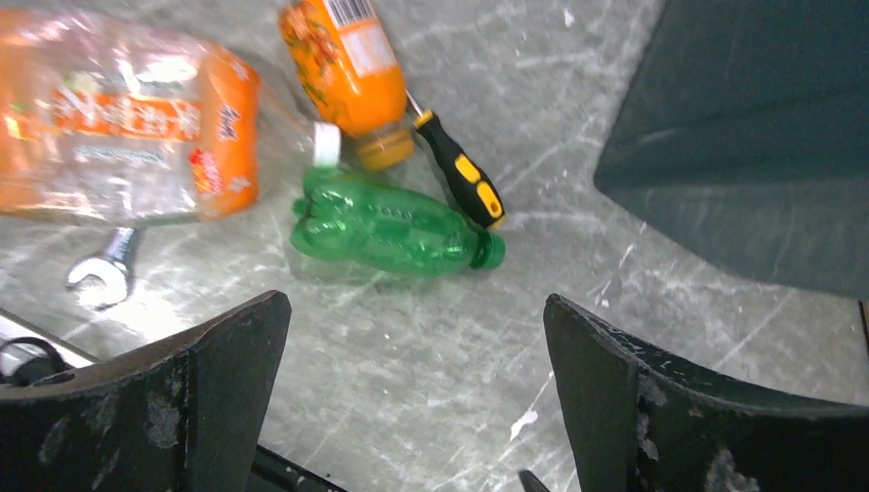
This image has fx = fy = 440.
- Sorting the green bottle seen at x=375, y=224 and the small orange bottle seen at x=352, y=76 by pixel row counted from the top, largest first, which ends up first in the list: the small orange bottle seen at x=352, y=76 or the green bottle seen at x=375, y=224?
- The green bottle
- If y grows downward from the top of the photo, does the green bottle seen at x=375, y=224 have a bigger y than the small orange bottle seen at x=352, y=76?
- Yes
